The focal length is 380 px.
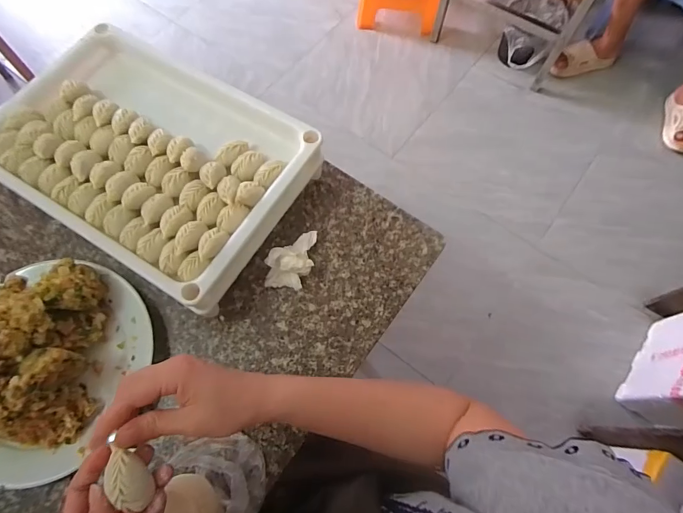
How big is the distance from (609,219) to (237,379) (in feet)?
5.12

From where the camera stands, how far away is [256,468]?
39.7cm

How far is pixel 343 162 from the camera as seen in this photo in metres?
1.40

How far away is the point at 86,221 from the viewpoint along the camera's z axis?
0.44 metres

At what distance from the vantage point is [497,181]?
55.80 inches

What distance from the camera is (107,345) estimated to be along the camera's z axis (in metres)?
0.45

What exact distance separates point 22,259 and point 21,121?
17.8 cm

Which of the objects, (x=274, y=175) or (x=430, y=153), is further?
(x=430, y=153)

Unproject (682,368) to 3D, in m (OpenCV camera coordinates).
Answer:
(0.835, 0.277, 0.965)

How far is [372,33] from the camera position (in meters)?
1.71

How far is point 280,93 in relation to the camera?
1.54 metres

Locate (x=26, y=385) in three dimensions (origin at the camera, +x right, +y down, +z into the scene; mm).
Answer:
(-311, 128, 359)

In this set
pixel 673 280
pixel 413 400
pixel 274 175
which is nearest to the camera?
pixel 413 400

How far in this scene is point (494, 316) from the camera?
1231 millimetres

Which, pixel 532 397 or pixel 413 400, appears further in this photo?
pixel 532 397

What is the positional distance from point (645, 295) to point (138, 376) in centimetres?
148.0

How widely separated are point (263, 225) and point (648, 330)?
128.8cm

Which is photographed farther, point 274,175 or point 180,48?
point 180,48

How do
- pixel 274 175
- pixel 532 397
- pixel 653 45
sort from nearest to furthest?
pixel 274 175 → pixel 532 397 → pixel 653 45

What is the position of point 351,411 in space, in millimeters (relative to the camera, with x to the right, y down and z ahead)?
(8, 139, 336)

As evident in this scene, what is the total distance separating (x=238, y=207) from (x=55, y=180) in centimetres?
23.4

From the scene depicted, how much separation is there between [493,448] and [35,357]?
0.44 meters

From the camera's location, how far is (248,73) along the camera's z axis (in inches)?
62.83
